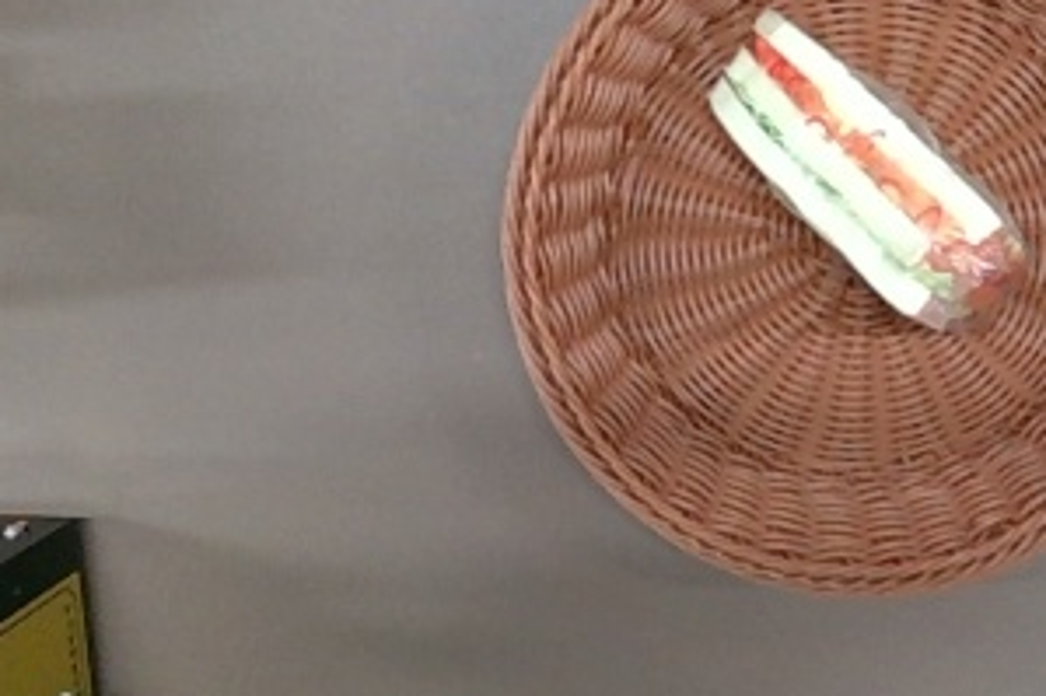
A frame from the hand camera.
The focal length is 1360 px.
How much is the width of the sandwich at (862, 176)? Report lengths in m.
0.052 m
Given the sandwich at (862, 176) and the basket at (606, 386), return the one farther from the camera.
The basket
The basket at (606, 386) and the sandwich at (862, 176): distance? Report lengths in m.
0.154 m
